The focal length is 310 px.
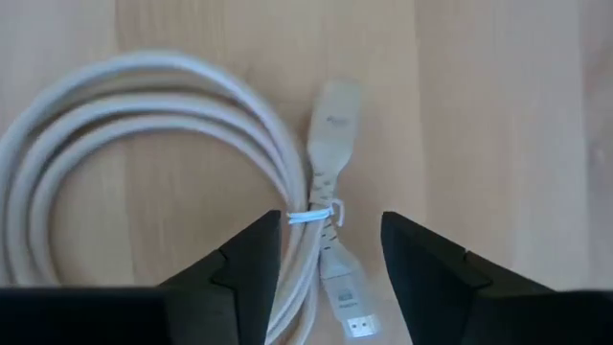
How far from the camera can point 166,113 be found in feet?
0.453

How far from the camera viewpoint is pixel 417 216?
158 millimetres

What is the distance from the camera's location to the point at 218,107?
137 mm

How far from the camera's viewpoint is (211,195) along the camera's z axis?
14.5cm

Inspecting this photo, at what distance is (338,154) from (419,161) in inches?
1.96

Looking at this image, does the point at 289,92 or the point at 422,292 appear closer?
the point at 422,292

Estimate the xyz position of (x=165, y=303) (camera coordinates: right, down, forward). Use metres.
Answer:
(-0.015, 0.014, 0.034)

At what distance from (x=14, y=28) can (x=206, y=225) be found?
4.68 inches

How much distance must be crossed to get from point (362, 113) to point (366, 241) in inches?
2.50

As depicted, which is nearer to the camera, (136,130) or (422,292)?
(422,292)

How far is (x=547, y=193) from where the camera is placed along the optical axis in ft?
0.547

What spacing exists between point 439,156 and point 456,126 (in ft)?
0.059

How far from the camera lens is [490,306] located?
55 mm

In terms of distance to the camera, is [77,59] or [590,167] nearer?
[77,59]

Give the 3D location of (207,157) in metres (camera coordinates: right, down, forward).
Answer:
(-0.045, -0.006, 0.145)

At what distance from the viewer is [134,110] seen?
5.36 inches

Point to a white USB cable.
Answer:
[182, 192]

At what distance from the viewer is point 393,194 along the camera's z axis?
0.512 feet
